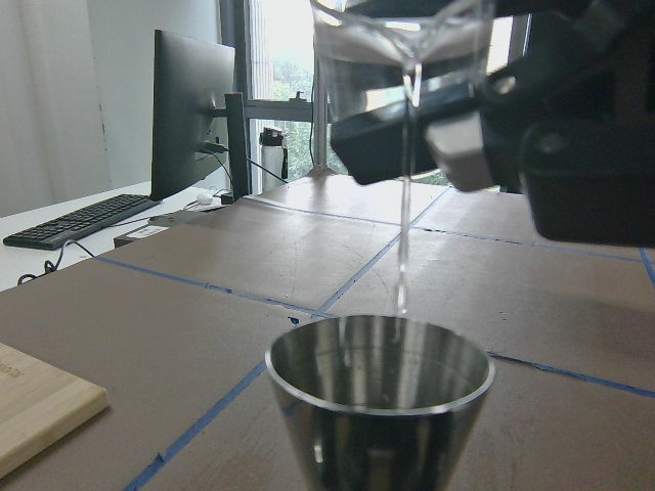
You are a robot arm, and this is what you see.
- Given pixel (157, 193) and pixel (413, 96), return the one closer to the camera.
- pixel (413, 96)
- what depth is pixel (586, 353) at
[cm]
- 51.6 cm
- Pick the farther one: pixel (210, 327) or pixel (629, 389).
- pixel (210, 327)
- What is the depth value of pixel (599, 115)? [cm]
- 15.2 cm
- What depth does the camera see pixel (554, 149) at? [cm]
- 13.8 cm
- How far is pixel (599, 115) from pixel (554, 149)? [cm]
- 2.9 cm
